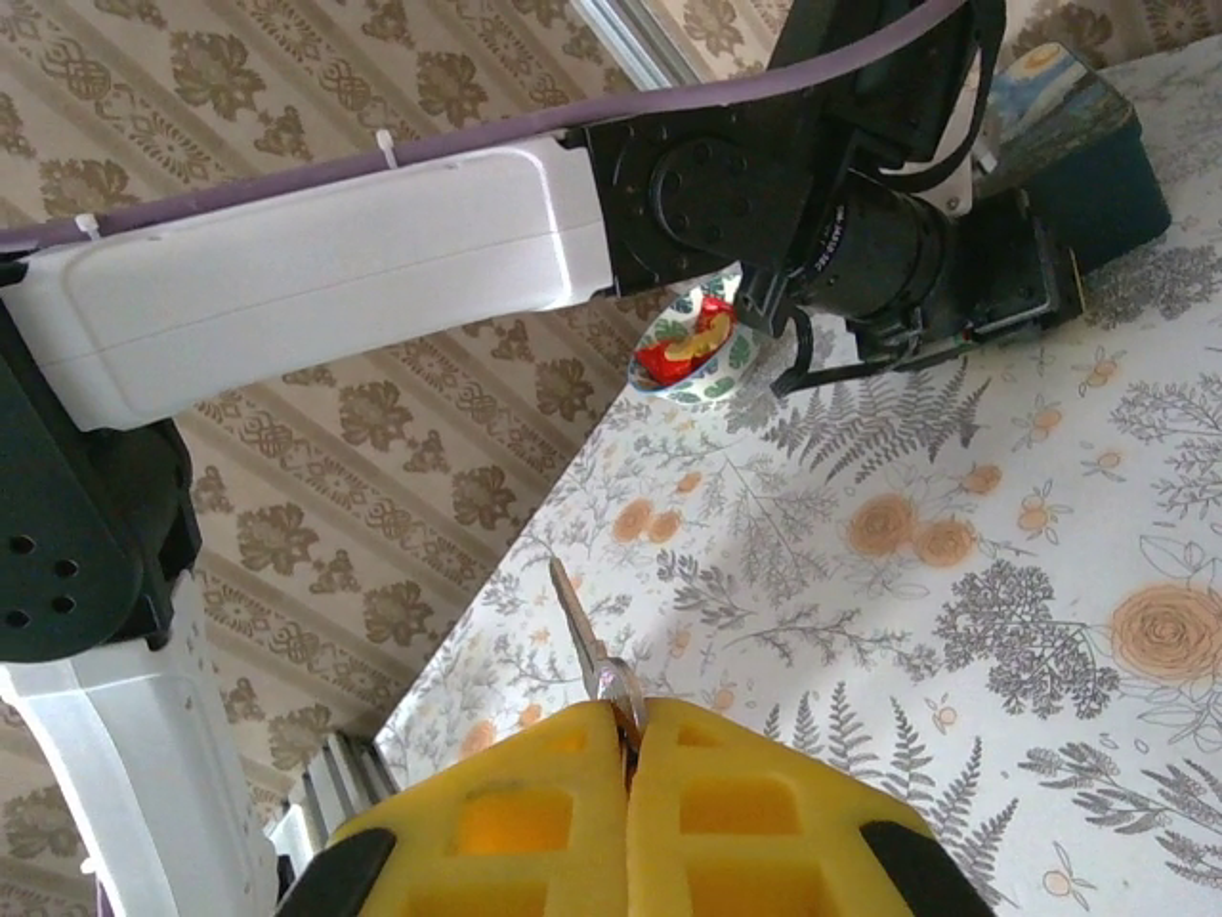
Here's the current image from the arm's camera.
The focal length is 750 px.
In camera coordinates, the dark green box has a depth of 38 centimeters.
